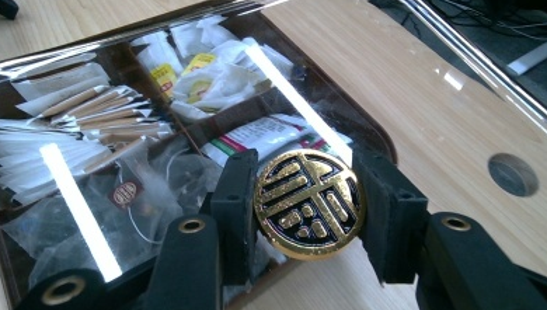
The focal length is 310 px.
Input: does the camera sit more than 13 cm from the surface at (288,98)
Format: JSON
Output: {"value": true}
Input: Tell me the distance from the camera to the surface at (323,52). In cm, please. Round it. Format: JSON
Output: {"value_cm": 37}
Input: Which of these two is further from the camera: the surface at (365,204), the surface at (335,268)? Format: JSON
Output: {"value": "surface at (335,268)"}
